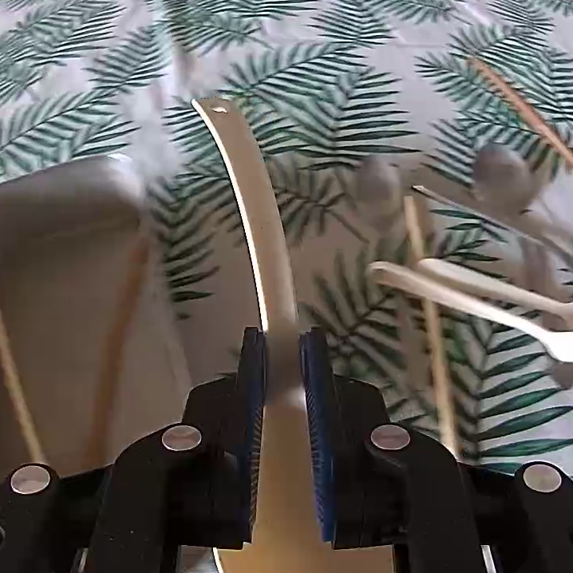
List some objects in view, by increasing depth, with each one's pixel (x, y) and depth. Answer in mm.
1. wooden chopstick: [442, 387], 222 mm
2. wooden chopstick: [109, 366], 232 mm
3. metal spoon: [503, 183], 291 mm
4. metal spoon: [379, 186], 305 mm

